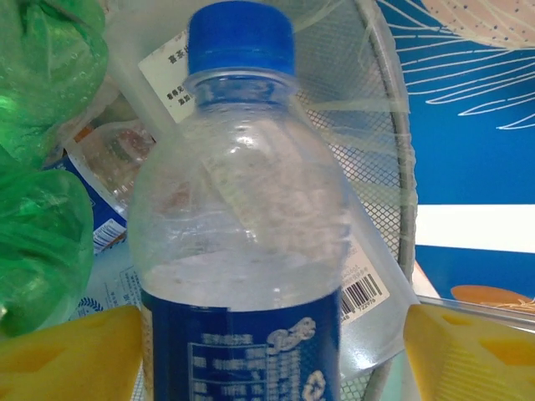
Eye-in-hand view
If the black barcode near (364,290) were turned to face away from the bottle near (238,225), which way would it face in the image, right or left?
Right
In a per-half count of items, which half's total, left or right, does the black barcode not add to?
Left
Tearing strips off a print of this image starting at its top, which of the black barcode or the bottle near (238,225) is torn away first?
The bottle
